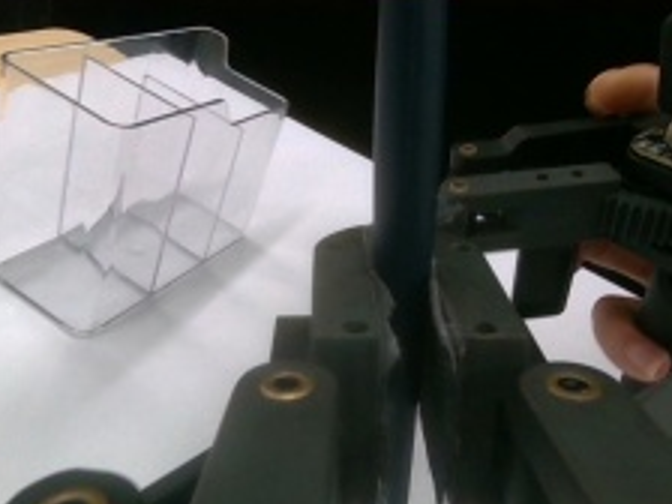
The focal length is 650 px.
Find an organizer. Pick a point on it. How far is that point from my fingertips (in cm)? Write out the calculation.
Where the fingertips would meet: pixel (386, 286), depth ≈ 11.4 cm
Organizer: pixel (136, 130), depth ≈ 22.5 cm
Ahead = object depth - fingertip depth = 22.5 - 11.4 = 11.1 cm
Right of the fingertips ≈ -7.7 cm
Down from the fingertips ≈ -4.7 cm
Distance = sqrt(ahead^2 + right^2 + down^2) = sqrt(11.1^2 + (-7.7)^2 + (-4.7)^2) = 14.3 cm
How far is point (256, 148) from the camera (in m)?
0.32
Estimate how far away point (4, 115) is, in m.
0.24
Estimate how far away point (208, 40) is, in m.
0.33
